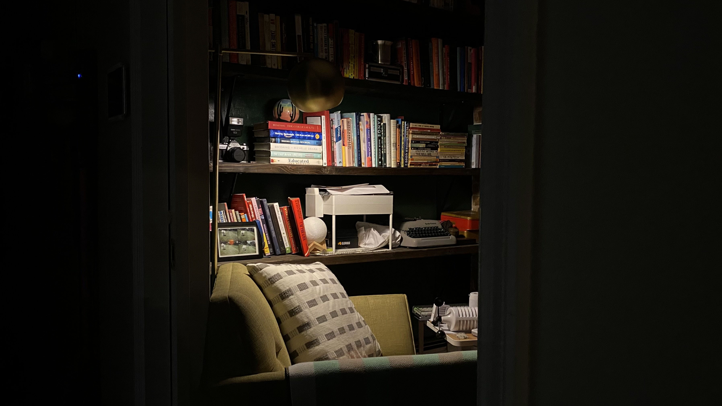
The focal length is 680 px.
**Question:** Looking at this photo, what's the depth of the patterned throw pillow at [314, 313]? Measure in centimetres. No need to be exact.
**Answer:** 233 centimetres

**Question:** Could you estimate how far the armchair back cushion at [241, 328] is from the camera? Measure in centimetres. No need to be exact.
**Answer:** 205 centimetres

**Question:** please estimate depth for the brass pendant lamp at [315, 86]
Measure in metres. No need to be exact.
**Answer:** 2.62 metres

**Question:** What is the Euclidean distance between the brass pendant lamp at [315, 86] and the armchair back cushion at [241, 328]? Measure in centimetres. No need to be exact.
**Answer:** 103 centimetres

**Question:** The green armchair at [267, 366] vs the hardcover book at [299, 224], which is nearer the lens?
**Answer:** the green armchair

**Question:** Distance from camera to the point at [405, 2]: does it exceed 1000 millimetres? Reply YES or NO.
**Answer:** YES

